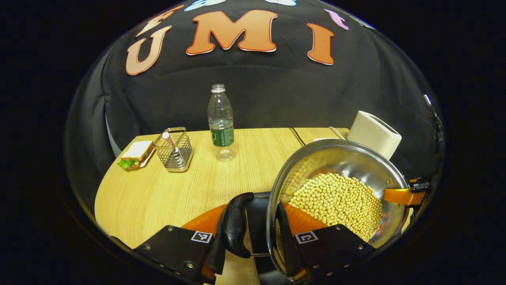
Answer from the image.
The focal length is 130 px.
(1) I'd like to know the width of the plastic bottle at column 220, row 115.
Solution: 59 millimeters
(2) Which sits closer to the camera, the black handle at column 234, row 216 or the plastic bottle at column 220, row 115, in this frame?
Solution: the black handle
